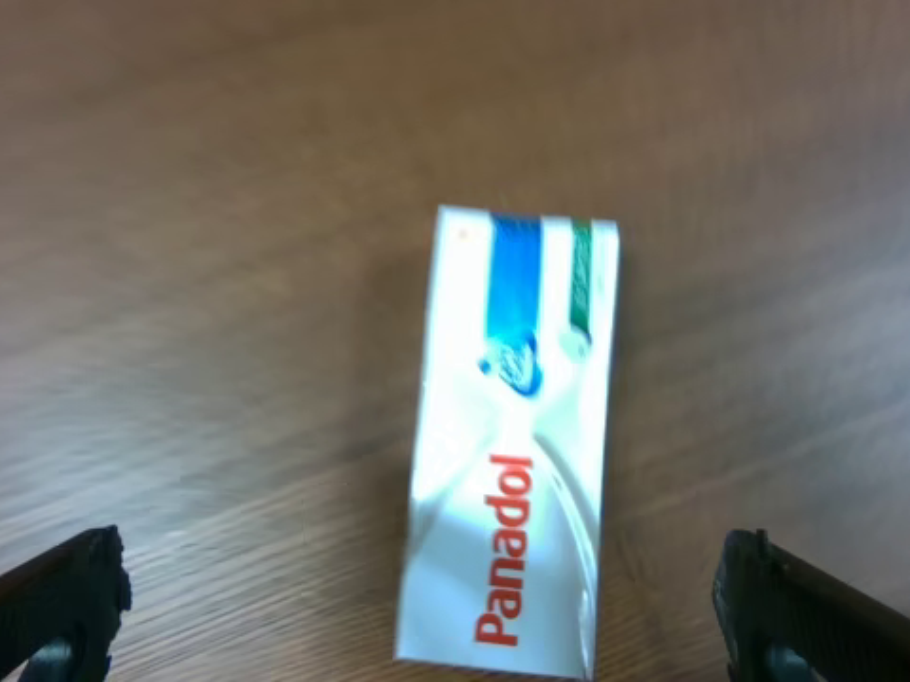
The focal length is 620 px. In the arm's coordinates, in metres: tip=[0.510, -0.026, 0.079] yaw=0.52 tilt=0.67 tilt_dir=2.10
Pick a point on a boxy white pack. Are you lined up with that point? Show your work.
Boxy white pack: at (495, 609)
Where the gripper would land if lowered vertically: (422, 525)
Offset right in the image ≈ 0.019 m
Offset up in the image ≈ -0.021 m
Image right, in the arm's axes = (cos(yaw), sin(yaw)) = (cos(0.52), sin(0.52)) = (0.868, 0.497)
Image up, in the arm's axes = (-sin(yaw), cos(yaw)) = (-0.497, 0.868)
Move = offset right × image right + offset up × image up = 0.019 × (0.868, 0.497) + (-0.021) × (-0.497, 0.868) = (0.027, -0.009) m
Goal = tip + move = (0.510, -0.026) + (0.027, -0.009) = (0.537, -0.035) m
Distance to move = √(0.027² + (-0.009)²) = 0.028 m
Lined up (within 0.02 m)? 0.028 ≥ 0.02, so no
